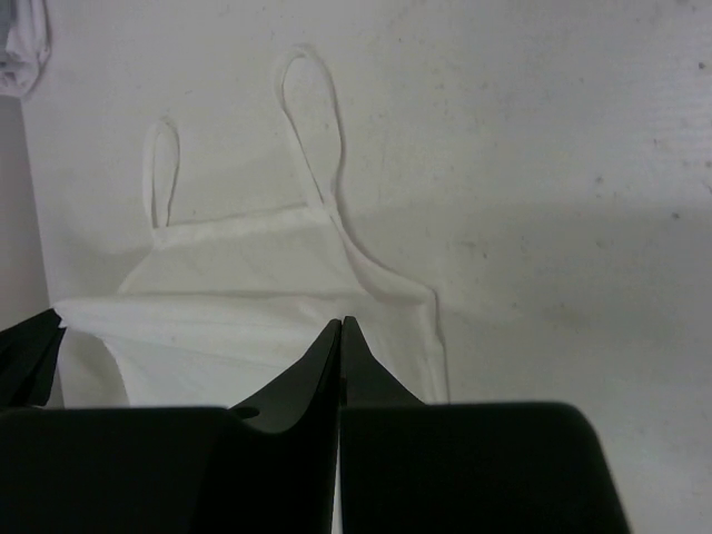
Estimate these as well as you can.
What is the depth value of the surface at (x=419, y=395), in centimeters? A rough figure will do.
22 cm
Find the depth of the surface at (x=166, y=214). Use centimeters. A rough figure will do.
36 cm
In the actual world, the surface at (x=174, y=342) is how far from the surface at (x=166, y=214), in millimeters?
105 mm
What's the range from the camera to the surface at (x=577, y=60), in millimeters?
156 mm
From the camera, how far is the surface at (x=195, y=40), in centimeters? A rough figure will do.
30 cm
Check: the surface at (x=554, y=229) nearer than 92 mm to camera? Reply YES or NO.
NO
